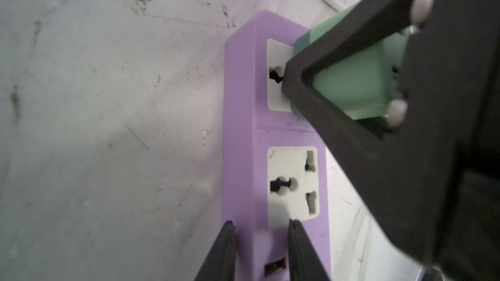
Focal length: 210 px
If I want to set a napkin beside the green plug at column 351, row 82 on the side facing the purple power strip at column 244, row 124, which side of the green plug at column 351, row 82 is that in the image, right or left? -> left
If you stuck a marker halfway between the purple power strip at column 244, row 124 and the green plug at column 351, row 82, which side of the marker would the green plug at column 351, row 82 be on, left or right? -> right
